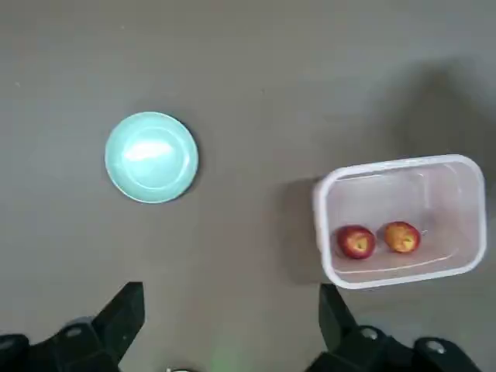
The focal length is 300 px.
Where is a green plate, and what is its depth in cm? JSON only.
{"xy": [150, 149], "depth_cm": 67.2}
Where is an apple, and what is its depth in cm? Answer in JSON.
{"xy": [355, 239], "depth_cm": 65.1}
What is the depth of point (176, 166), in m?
0.676
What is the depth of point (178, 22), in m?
0.662
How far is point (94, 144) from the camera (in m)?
0.674
